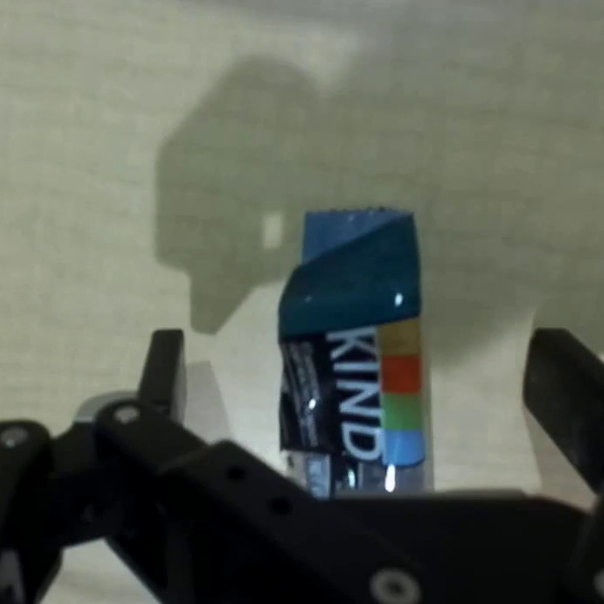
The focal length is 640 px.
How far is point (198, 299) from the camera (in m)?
0.181
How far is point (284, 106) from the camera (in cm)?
16.5
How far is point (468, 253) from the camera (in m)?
0.164
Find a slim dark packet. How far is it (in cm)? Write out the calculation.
Location: (351, 303)
Edges: (282, 356), (422, 351)
Size in the image = √((422 - 282)² + (356 - 351)²) = 140 px
Real size ≈ 3.3 cm
Distance from the camera = focal length · real size / size in the image = 640 · 3.3 / 140 = 15.1 cm
